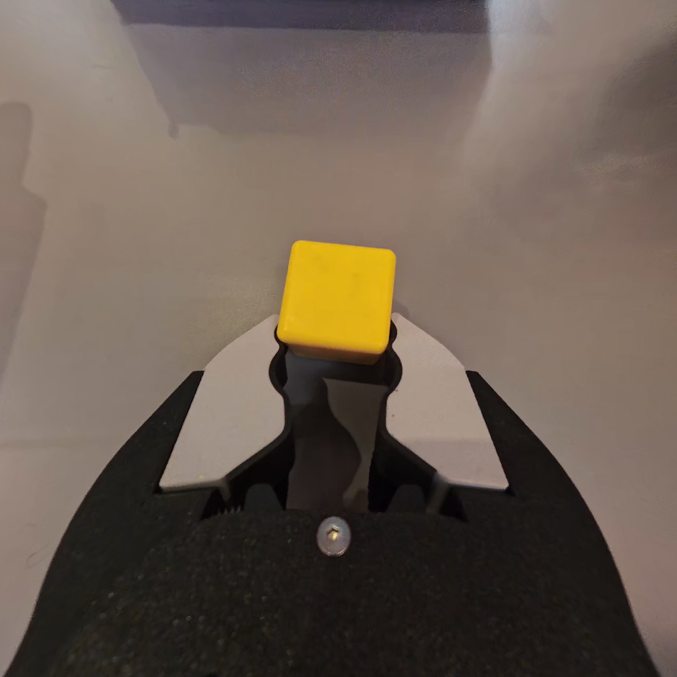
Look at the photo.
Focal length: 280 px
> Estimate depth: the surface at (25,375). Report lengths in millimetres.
144
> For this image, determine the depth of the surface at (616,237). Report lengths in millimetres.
154
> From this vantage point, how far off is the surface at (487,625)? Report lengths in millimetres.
40
